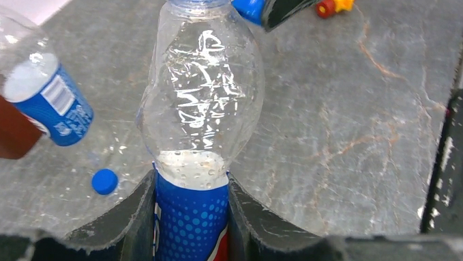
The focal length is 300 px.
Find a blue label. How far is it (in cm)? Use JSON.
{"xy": [58, 110], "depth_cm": 28.5}
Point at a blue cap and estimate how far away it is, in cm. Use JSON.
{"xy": [104, 178], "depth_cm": 35.2}
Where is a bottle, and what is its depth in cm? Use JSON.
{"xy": [8, 53], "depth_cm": 23.3}
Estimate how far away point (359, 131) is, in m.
0.341
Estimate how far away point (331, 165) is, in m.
0.324
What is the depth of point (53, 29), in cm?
59.1
